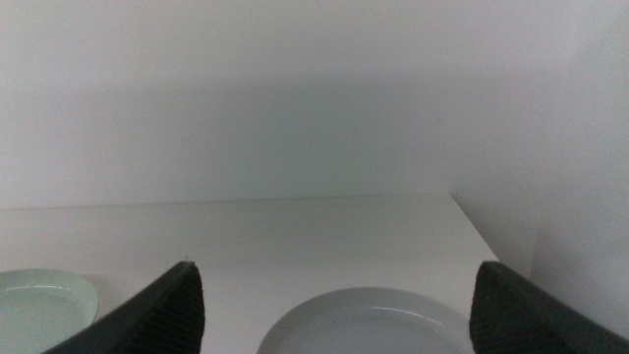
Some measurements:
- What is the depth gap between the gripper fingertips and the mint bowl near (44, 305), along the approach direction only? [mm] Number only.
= 259
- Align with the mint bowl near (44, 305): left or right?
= left
